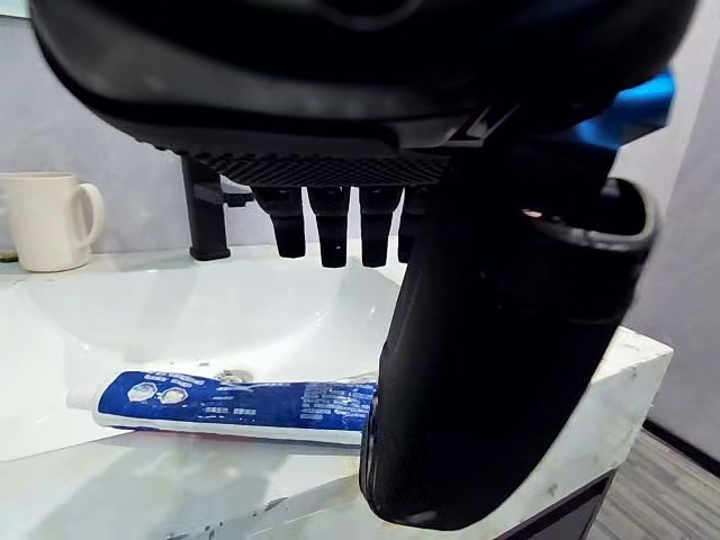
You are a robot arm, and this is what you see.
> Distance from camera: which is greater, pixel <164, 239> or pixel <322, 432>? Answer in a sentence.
The farther one is pixel <164, 239>.
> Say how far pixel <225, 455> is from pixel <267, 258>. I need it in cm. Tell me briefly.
About 38.4 centimetres.
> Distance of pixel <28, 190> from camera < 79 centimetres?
yes
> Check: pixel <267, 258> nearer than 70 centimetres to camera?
yes
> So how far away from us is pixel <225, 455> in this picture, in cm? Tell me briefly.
Roughly 18.4 centimetres.
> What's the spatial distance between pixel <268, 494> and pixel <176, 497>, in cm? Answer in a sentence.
It comes to 4.2 centimetres.
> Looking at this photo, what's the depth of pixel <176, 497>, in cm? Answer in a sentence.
I'd say 16.0 centimetres.
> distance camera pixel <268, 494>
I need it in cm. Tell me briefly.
About 16.6 centimetres.
